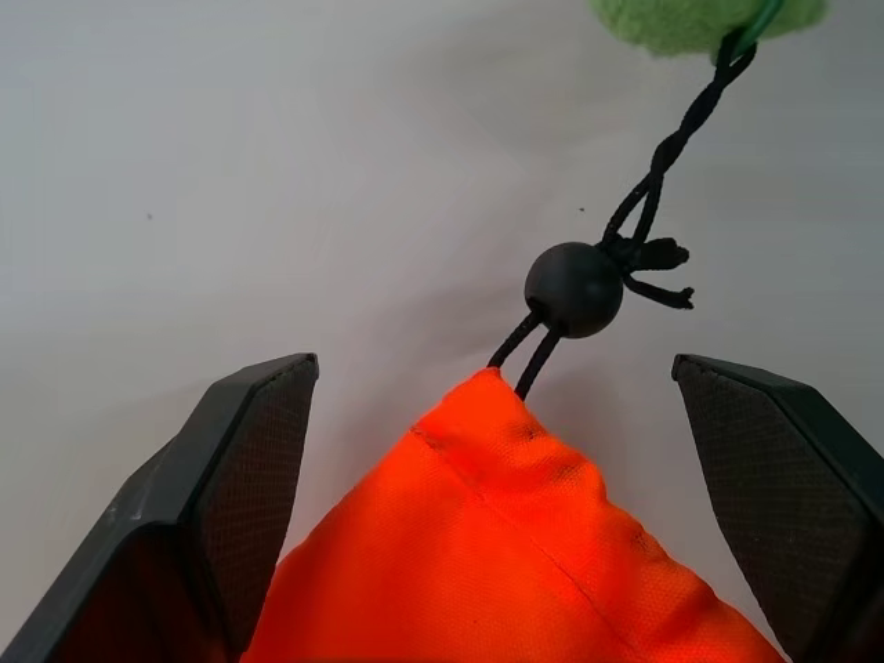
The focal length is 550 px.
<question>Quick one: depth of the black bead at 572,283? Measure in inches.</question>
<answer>roughly 3.8 inches</answer>
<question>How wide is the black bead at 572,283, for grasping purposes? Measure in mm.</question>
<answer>roughly 18 millimeters</answer>
